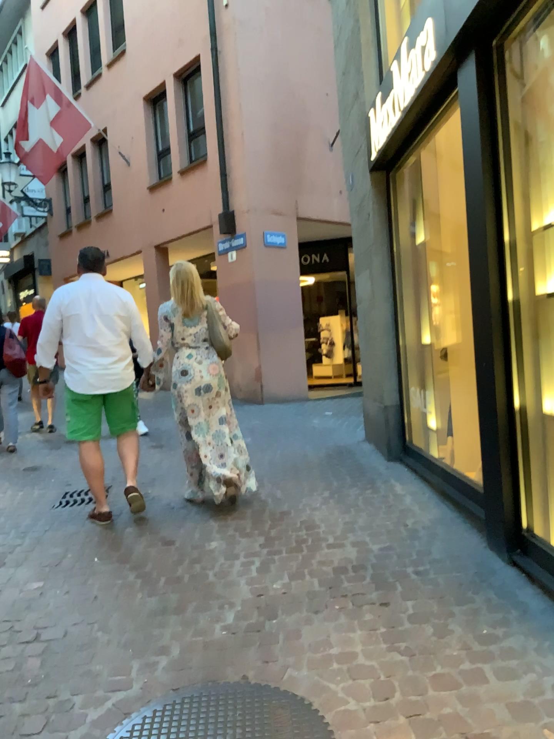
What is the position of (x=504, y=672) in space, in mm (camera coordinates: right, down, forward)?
(780, 1059, 2096)

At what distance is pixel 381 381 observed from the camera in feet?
16.3

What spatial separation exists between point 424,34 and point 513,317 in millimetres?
1560

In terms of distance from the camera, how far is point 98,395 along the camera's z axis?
3977 mm

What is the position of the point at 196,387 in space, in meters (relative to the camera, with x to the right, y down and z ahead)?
(-0.53, 0.17, 4.13)

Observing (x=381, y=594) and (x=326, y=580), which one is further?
(x=326, y=580)

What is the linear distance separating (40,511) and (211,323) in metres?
1.79

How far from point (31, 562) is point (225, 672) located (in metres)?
1.67

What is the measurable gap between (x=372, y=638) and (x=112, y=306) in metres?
2.53

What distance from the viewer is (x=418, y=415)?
4.60 meters

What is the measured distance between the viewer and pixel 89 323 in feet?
12.7

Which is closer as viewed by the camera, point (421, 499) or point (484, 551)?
point (484, 551)

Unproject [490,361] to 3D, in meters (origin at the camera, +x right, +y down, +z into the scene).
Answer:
(1.02, 0.00, 2.94)

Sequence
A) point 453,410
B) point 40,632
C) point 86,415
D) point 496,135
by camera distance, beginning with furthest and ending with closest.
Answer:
1. point 86,415
2. point 453,410
3. point 496,135
4. point 40,632

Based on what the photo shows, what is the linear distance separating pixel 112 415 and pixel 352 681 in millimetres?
2453

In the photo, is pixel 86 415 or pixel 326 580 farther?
pixel 86 415

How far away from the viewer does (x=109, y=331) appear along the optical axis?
3.89 meters

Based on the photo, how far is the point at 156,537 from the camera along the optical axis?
3689mm

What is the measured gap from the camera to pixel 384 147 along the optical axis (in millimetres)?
4324

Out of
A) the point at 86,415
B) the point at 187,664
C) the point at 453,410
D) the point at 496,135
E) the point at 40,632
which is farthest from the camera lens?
the point at 86,415

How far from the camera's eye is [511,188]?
2.94 meters

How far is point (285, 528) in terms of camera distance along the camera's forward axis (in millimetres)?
3684

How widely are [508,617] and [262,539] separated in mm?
1464
